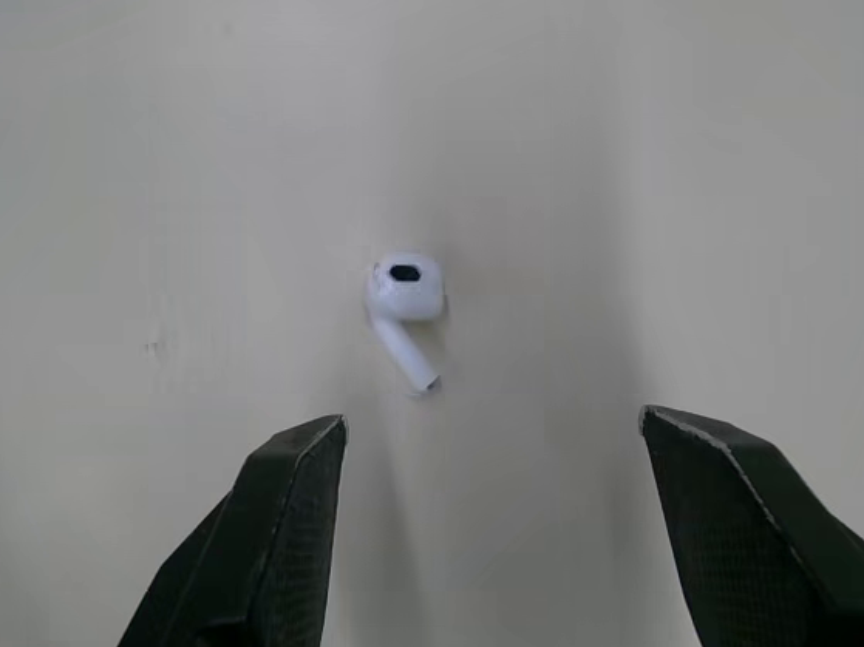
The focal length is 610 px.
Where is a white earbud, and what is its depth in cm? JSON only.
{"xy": [405, 291], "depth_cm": 12.3}
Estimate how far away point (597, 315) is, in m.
0.13
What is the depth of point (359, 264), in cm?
12.6
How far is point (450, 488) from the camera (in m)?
0.14
